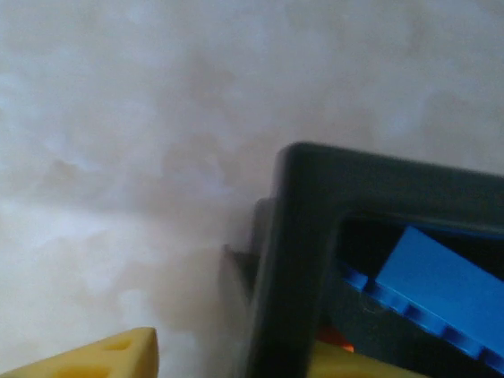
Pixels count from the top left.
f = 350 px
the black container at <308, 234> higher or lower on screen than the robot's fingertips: higher
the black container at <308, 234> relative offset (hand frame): 1.5 cm to the right, then 4.5 cm up, then 2.0 cm back
